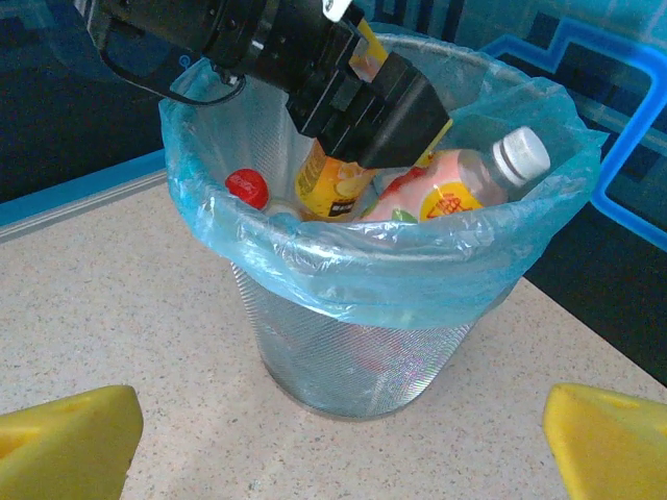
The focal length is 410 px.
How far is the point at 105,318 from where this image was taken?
0.48 metres

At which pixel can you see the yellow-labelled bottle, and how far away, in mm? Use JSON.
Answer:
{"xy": [331, 180], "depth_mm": 297}

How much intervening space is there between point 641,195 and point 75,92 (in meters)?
0.72

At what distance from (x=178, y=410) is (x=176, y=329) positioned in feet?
0.32

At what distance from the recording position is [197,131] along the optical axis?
0.26m

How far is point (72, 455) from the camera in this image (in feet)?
0.23

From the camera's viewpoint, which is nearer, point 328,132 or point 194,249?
point 328,132

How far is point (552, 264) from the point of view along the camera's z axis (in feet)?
1.67

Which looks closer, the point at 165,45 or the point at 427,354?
the point at 427,354

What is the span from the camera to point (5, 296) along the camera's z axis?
49.2 cm

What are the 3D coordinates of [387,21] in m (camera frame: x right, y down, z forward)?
(0.071, -0.319, 0.555)

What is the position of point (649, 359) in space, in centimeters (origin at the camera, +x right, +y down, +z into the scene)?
(35.7, 12.0, 45.7)

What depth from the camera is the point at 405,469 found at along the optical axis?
38.7cm

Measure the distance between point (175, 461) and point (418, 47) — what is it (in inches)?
17.22

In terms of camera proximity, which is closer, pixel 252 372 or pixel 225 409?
pixel 225 409

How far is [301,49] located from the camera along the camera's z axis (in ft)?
0.71

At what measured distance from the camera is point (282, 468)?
383mm
